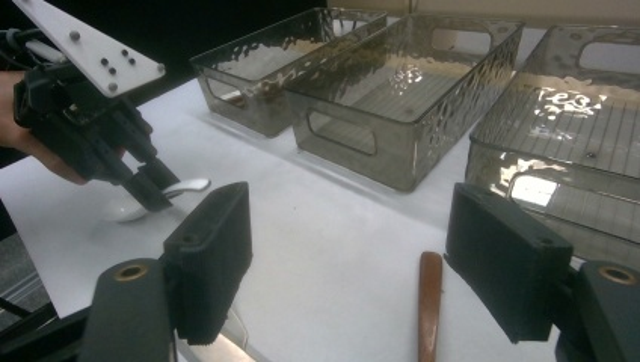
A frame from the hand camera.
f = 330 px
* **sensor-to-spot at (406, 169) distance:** 28.4 centimetres.
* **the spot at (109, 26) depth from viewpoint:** 53.1 centimetres.
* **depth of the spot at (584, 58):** 37.0 centimetres.
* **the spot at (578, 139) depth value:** 32.5 centimetres.
